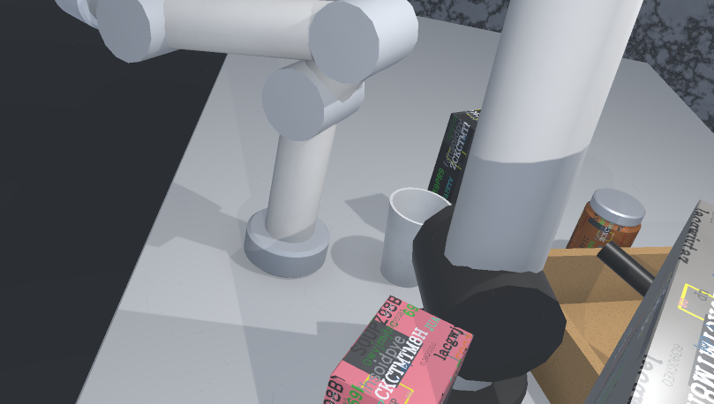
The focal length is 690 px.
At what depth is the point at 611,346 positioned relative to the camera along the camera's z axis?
749mm

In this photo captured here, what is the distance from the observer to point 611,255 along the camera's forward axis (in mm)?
678

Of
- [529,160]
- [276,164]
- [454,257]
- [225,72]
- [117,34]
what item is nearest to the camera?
[529,160]

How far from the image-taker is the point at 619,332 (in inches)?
30.42

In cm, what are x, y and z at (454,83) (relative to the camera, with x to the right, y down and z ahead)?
(18.4, -22.4, 130.3)

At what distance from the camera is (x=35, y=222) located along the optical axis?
1.925m

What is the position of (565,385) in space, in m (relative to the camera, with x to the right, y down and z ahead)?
(0.194, 0.170, 0.643)

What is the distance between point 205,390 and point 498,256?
0.903 feet

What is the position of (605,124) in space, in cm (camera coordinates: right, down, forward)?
(46.2, -14.4, 128.5)

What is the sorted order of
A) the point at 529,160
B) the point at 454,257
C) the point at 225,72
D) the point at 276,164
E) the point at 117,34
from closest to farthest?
the point at 529,160
the point at 454,257
the point at 117,34
the point at 276,164
the point at 225,72

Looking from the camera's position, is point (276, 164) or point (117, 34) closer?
point (117, 34)

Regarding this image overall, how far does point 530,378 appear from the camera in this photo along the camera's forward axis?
2.252 feet

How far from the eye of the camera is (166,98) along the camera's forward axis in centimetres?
269.3

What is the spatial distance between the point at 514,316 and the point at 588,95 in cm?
18.1

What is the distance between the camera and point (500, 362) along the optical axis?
564mm

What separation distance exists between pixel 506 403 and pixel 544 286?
0.427 ft

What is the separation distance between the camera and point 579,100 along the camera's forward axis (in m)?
0.454

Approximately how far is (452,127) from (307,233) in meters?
0.195

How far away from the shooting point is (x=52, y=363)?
154.1 centimetres

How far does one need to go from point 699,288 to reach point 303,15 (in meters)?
0.410

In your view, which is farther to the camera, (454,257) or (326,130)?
(326,130)

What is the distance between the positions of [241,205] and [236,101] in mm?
280
